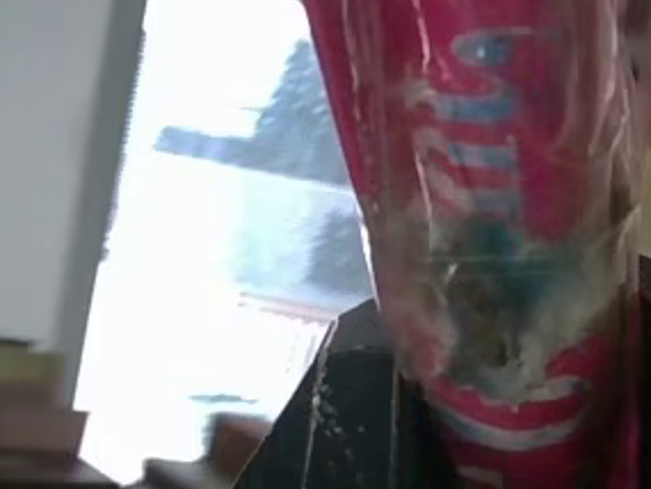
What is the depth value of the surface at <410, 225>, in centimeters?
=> 6.1
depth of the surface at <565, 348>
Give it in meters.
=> 0.063
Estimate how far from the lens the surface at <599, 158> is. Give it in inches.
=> 2.3
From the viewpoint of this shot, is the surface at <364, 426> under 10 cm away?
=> yes
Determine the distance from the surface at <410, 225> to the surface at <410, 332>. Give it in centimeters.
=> 0.9
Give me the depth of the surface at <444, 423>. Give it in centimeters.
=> 6.8
